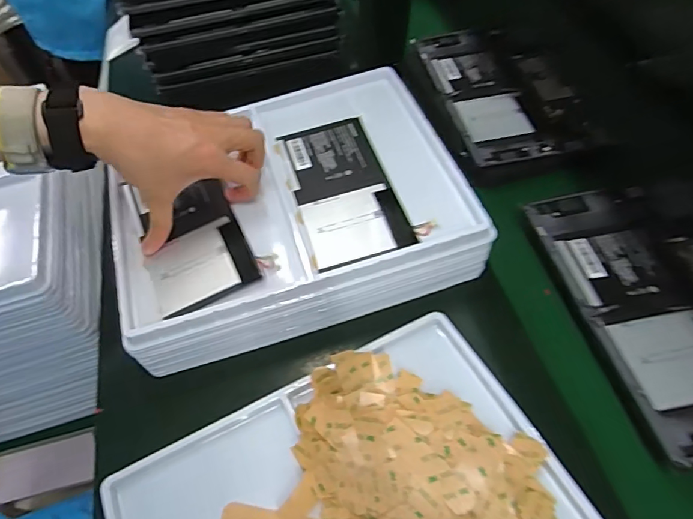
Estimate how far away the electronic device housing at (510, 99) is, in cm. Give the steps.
Edges: (410, 42), (585, 144)
Actual span ≈ 25.4 cm
Span in pixels = √((585 − 410)² + (144 − 42)²) = 203 px
Focal length ≈ 480 px
Distance = focal length × actual span ÷ span in pixels = 480 × 25.4 ÷ 203 = 60.1 cm
